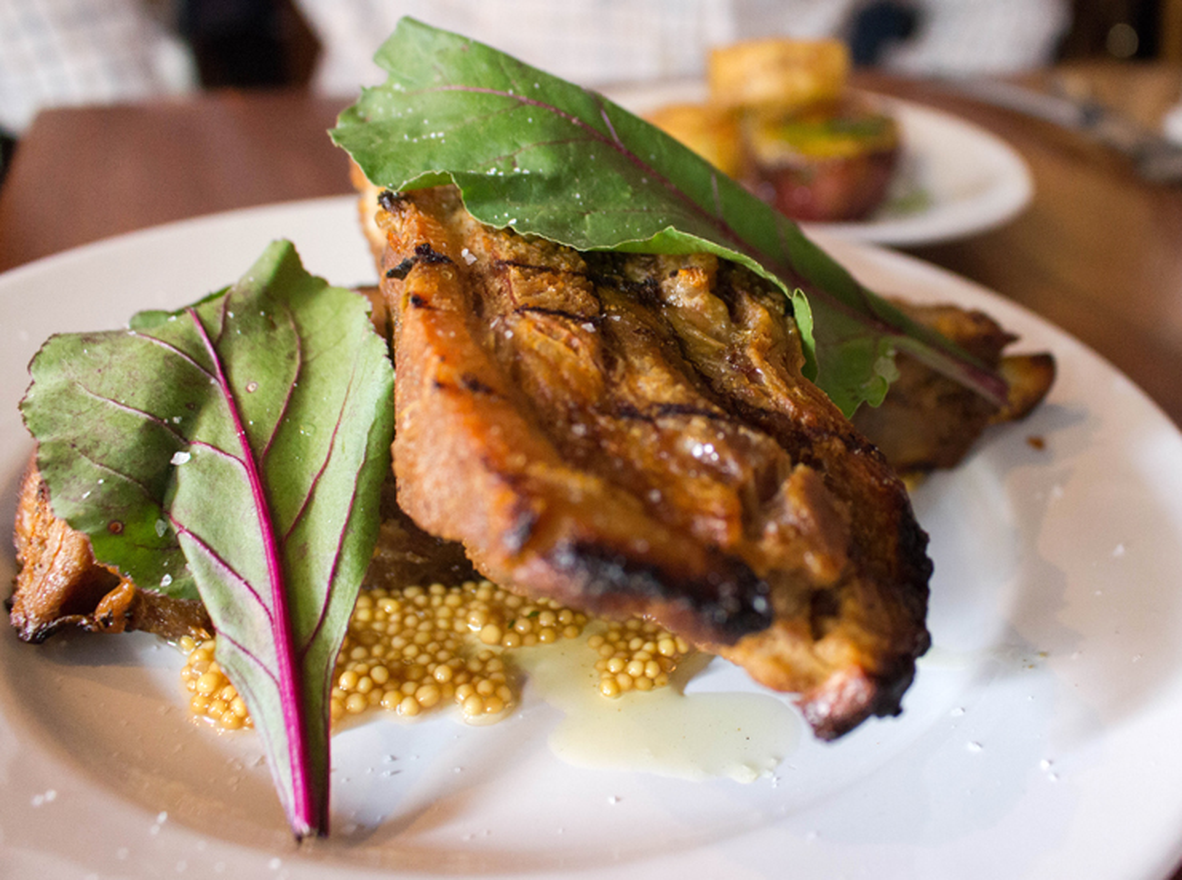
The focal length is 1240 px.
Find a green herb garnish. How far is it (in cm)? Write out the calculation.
Location: (615, 197)
Opposite edges: (376, 58), (1003, 393)
Apparent size = sqrt((1003 - 376)^2 + (393 - 58)^2) = 711 px
Actual size: about 12.9 cm
Depth = focal length * actual size / apparent size = 1240 * 12.9 / 711 = 22.5 cm
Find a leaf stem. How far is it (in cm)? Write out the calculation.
Location: (283, 630)
Opposite edges: (192, 309), (317, 831)
Apparent size = sqrt((317 - 192)^2 + (831 - 309)^2) = 537 px
Actual size: about 8.2 cm
Depth = focal length * actual size / apparent size = 1240 * 8.2 / 537 = 18.9 cm
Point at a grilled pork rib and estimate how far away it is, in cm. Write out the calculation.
Location: (647, 452)
Opposite edges: (379, 222), (925, 649)
Apparent size = sqrt((925 - 379)^2 + (649 - 222)^2) = 693 px
Actual size: about 10.0 cm
Depth = focal length * actual size / apparent size = 1240 * 10.0 / 693 = 17.9 cm
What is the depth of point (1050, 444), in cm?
26.6
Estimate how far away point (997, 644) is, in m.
0.219
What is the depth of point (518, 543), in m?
0.164
